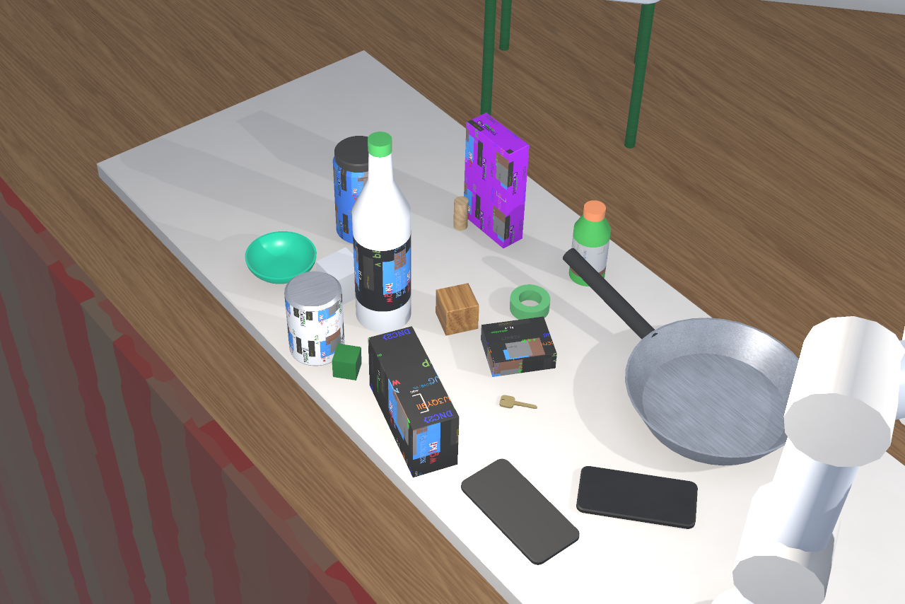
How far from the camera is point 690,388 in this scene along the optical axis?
1796mm

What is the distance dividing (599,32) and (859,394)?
9.509ft

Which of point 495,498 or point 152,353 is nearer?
point 152,353

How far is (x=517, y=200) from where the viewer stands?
1942 millimetres

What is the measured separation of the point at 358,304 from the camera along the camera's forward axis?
185.4 centimetres

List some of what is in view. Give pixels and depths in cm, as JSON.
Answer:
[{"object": "cylinder", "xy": [460, 213], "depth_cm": 199.2}, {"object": "phone", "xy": [520, 511], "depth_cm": 164.2}]

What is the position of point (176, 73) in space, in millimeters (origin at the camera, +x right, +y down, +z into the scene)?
(-755, -624, 3744)

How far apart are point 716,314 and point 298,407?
0.974m

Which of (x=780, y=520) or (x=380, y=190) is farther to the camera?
(x=380, y=190)

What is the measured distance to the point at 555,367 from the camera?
1.820 meters

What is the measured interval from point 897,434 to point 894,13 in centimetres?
165.8

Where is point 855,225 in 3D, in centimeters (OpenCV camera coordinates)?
(98.6, -18.6, 334.6)

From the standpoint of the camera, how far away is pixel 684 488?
167.2 cm

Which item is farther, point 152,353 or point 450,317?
point 450,317

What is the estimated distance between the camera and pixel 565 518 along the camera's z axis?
1.637 m

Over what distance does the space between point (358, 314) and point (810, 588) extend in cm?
75.6

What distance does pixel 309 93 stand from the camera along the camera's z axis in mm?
2251

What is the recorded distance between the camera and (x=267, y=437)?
2.832 metres
